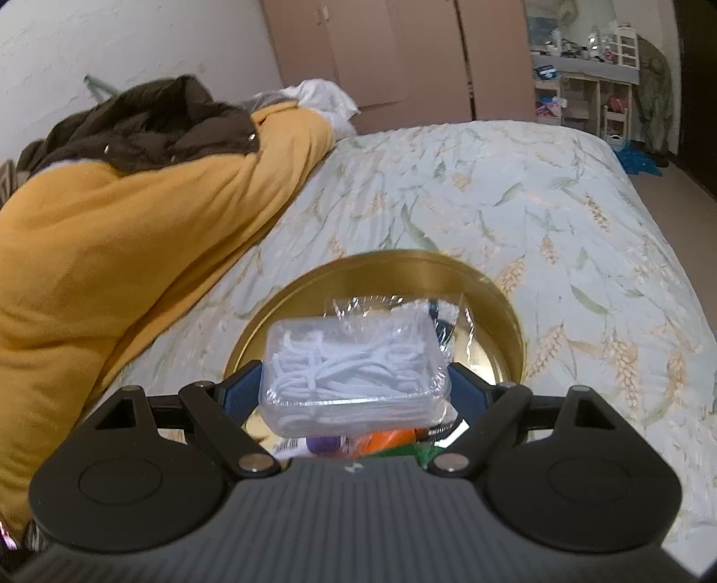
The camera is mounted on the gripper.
The distance between the camera and the round tin near <501, 309> comes out to 277 millimeters.
The distance from the bed near <559, 215> to the round tin near <501, 309> is 268 millimeters.
From where the picture was taken, the bed near <559, 215> is about 430 millimeters away.
The spot at <449, 44> sits 1580 millimeters from the camera.
Comparing the spot at <352, 58> and the spot at <342, 363>, the smaller distance from the camera belongs to the spot at <342, 363>.
The spot at <581, 65> is at a depth of 1463 millimeters.
Straight-line distance, the spot at <206, 22> to the spot at <342, 363>: 2010 millimeters.
